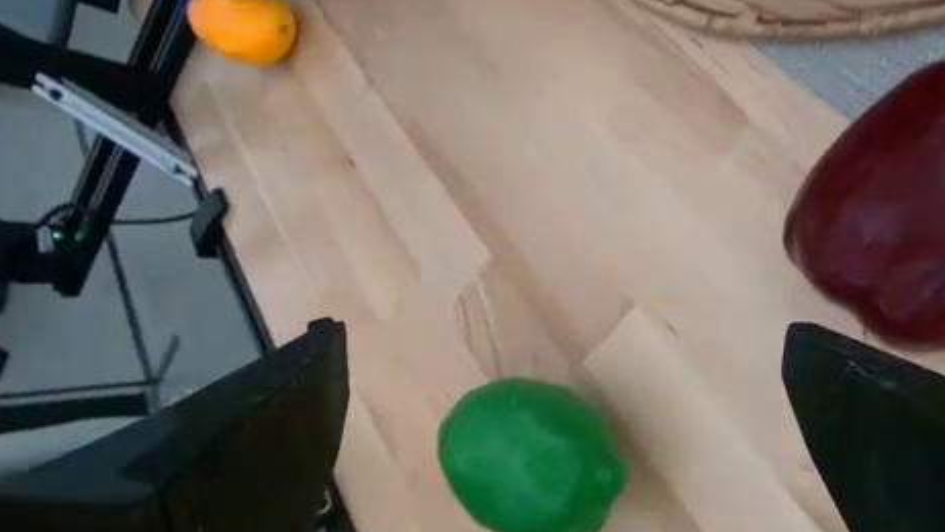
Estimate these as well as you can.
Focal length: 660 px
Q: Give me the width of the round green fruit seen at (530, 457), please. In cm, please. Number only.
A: 8
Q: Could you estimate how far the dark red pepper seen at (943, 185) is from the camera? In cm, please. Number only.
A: 18
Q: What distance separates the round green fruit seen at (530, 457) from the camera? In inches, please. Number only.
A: 10
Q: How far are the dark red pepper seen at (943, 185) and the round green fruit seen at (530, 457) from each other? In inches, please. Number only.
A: 7
